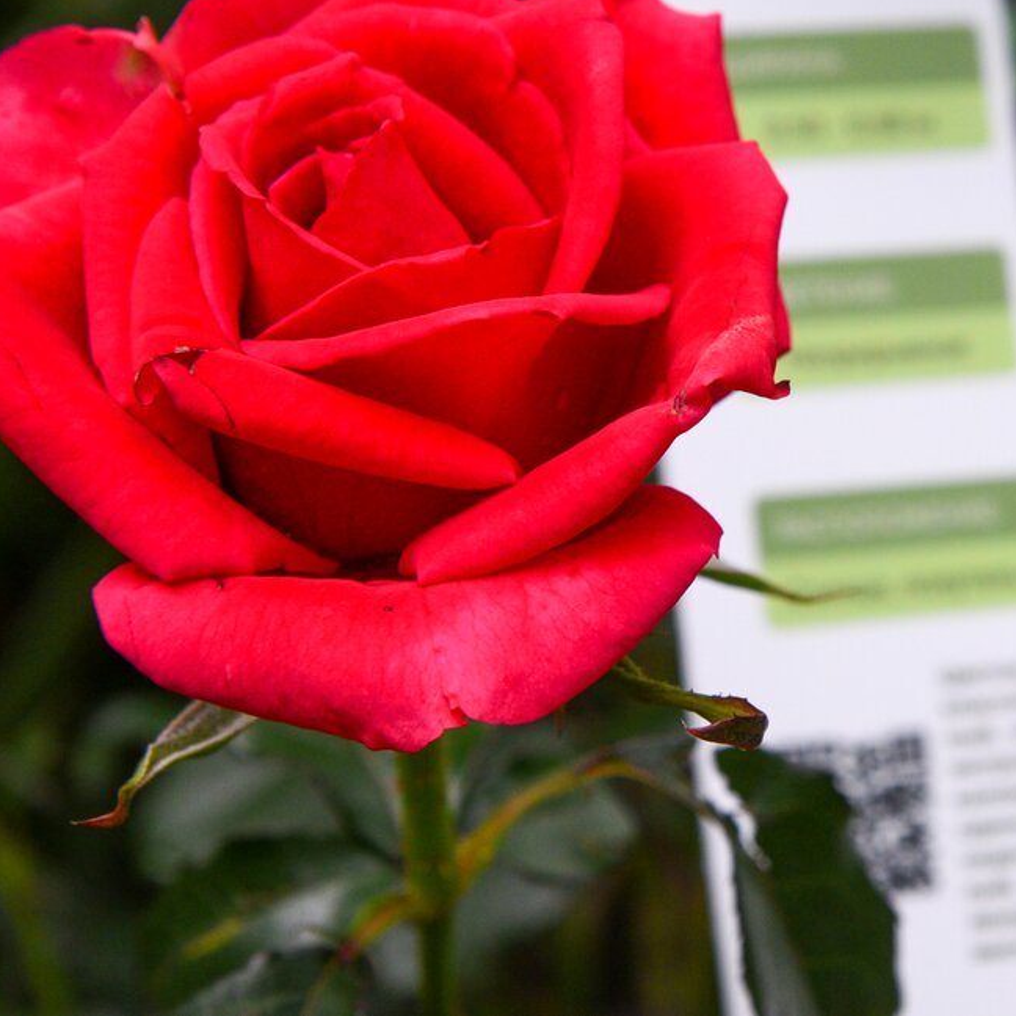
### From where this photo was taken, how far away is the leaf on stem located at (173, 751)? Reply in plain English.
About 251 mm from the camera.

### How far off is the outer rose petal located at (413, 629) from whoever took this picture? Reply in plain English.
Approximately 239 mm.

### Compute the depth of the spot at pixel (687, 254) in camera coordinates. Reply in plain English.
It's roughly 264 mm from the lens.

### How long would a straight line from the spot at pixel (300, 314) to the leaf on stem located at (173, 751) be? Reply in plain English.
Estimated: 49 mm.

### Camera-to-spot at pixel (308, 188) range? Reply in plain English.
Roughly 260 mm from the viewpoint.

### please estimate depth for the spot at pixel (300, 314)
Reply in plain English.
I'd say 248 mm.

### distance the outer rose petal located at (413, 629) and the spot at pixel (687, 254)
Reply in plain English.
Looks like 54 mm.

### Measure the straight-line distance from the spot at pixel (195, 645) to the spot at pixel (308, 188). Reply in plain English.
~54 mm

